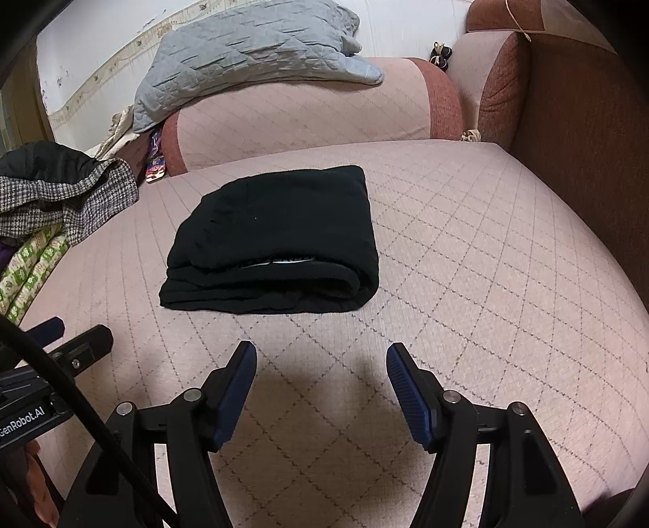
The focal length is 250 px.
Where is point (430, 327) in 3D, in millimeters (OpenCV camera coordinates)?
(76, 45, 164)

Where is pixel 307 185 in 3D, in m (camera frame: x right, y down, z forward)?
(-0.017, -0.081, 0.251)

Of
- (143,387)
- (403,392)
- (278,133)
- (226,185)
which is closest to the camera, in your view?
(403,392)

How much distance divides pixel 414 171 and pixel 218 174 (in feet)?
1.25

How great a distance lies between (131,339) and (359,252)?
230 mm

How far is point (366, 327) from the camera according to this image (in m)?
0.17

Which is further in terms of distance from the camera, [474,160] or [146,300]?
[474,160]

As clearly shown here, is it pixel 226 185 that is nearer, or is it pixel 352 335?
pixel 352 335

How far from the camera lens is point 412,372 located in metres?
0.09

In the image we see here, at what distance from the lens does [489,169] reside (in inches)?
13.96

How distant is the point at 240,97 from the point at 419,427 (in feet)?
2.17

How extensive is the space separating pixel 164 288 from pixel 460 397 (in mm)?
246

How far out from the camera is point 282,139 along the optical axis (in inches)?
20.64

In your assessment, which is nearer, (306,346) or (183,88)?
(306,346)

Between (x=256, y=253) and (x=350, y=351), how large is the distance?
0.10m

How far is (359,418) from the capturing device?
0.13 meters

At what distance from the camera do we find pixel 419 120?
1.563 ft

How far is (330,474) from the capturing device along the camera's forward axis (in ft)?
0.33

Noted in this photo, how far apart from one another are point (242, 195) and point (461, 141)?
52.4cm

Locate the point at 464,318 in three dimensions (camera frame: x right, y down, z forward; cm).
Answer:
(10.6, 3.9, 16.3)

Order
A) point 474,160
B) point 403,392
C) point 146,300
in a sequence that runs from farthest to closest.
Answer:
1. point 474,160
2. point 146,300
3. point 403,392

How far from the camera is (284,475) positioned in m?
0.10

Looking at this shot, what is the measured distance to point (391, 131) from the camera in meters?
0.50
